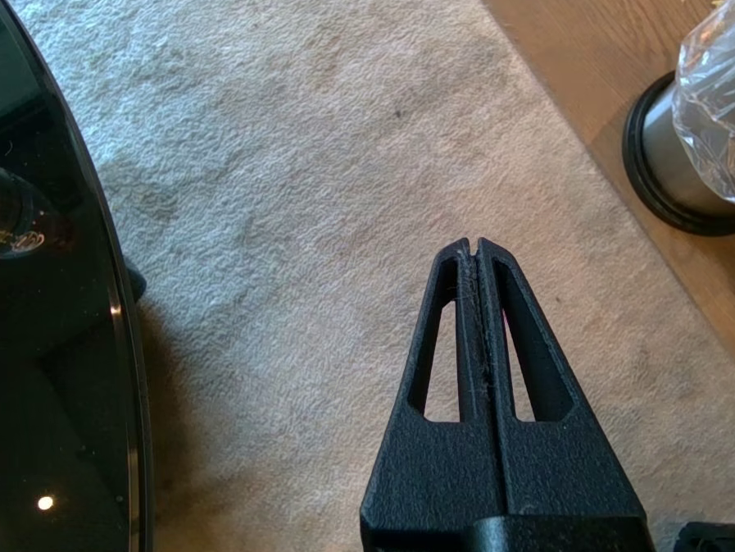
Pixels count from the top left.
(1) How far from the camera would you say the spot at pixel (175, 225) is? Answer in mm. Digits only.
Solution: 720
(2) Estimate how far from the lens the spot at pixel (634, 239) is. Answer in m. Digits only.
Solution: 0.669
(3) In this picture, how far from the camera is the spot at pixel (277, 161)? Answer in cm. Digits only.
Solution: 72.1
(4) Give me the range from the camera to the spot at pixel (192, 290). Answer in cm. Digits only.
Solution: 70.5
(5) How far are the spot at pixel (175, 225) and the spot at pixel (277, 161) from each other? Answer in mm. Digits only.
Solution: 151
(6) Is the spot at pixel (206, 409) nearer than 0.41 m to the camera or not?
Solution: No
